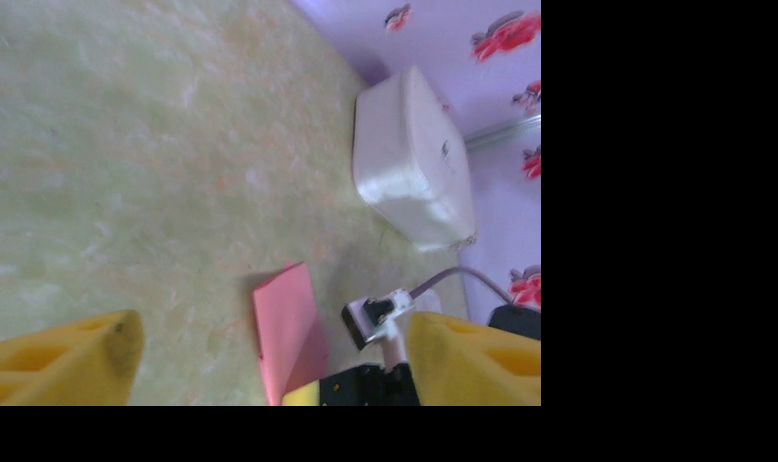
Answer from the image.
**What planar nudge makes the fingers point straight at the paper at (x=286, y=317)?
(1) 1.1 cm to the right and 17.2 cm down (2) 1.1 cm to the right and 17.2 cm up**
(1) 1.1 cm to the right and 17.2 cm down

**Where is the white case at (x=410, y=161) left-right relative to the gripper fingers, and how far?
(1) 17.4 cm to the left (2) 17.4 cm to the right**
(2) 17.4 cm to the right

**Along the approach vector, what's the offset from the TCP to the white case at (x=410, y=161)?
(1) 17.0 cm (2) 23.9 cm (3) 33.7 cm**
(3) 33.7 cm

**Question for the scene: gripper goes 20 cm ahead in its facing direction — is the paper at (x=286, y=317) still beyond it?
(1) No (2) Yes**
(1) No

